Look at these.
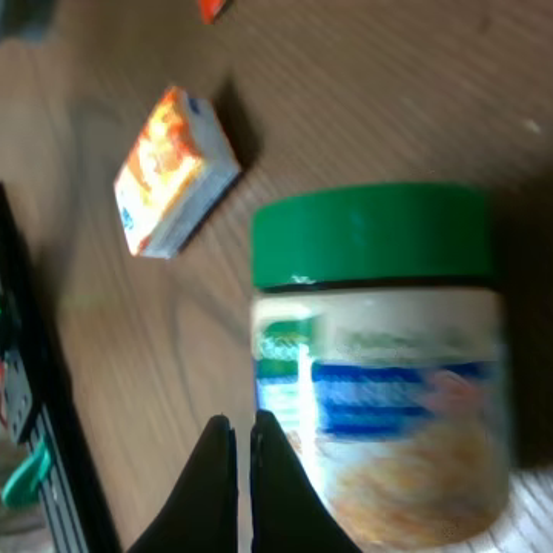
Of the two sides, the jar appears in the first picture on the right.
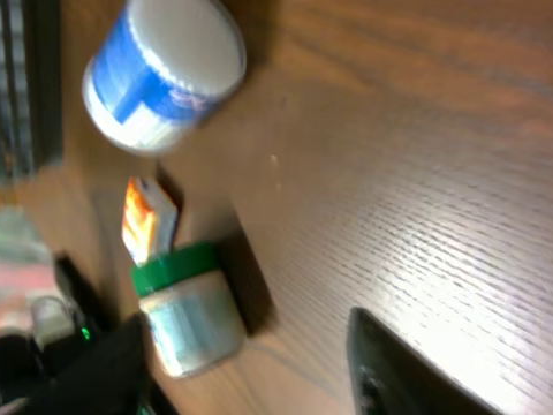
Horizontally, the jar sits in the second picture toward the left.
